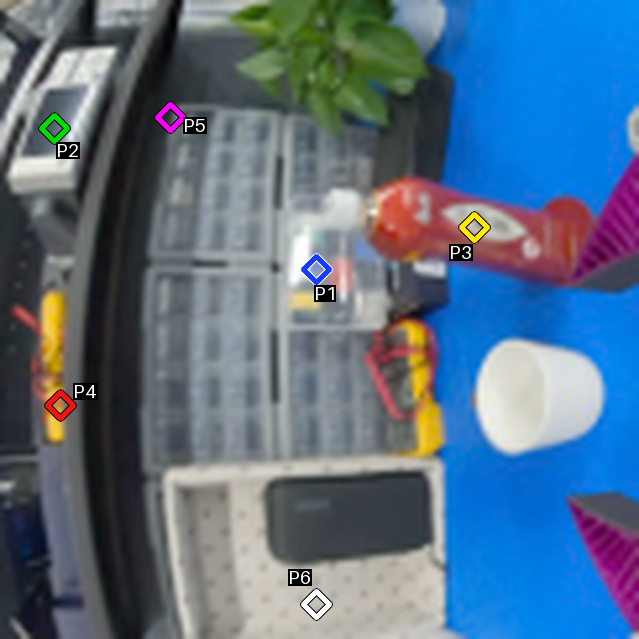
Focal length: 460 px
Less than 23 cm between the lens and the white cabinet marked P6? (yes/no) No.
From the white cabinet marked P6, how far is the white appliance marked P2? Approximately 70 cm.
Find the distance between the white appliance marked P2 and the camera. Approximately 42 cm.
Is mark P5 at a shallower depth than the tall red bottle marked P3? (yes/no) No.
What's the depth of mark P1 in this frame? Approximately 63 cm.
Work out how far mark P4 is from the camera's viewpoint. Approximately 48 cm.
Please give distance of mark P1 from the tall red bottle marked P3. Approximately 32 cm.
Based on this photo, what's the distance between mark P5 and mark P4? Approximately 61 cm.
